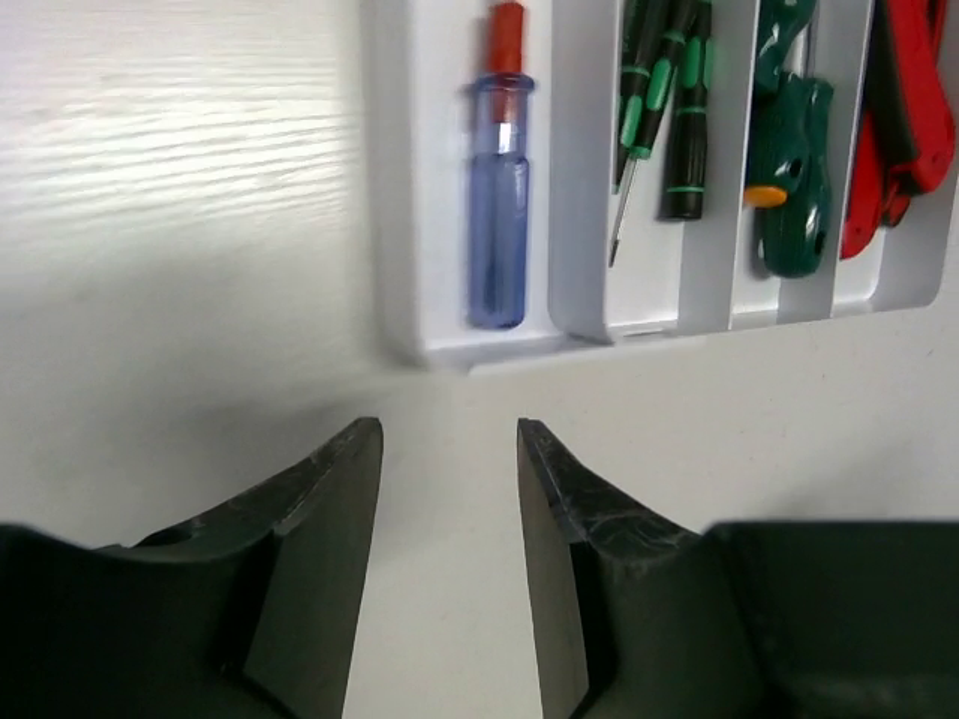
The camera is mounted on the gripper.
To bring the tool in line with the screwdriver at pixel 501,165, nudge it right.
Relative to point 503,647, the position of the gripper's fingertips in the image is higher.
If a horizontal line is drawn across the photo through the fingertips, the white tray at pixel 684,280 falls above it.
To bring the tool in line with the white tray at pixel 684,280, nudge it right.
